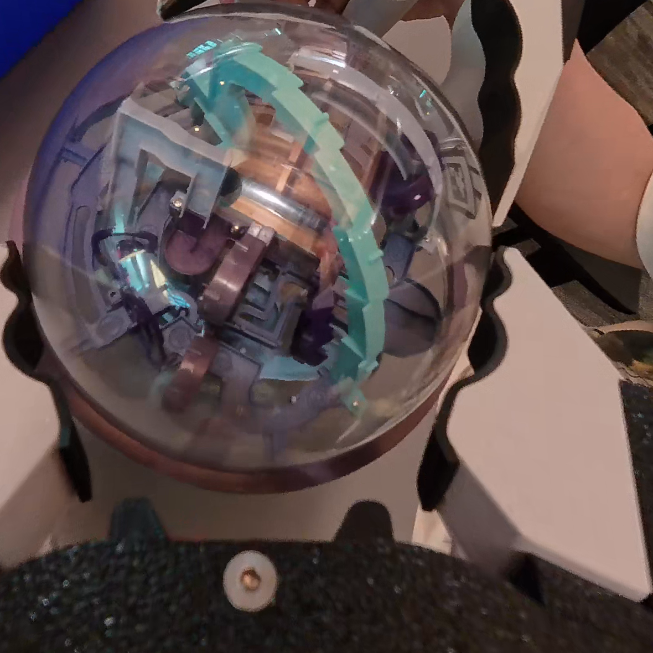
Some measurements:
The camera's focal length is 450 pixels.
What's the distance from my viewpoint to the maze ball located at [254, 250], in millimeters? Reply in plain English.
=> The camera is 105 millimetres from the maze ball located at [254, 250].
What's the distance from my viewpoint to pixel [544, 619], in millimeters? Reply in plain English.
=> The camera is 56 millimetres from pixel [544, 619].
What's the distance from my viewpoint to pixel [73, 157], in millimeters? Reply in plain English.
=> The camera is 105 millimetres from pixel [73, 157].
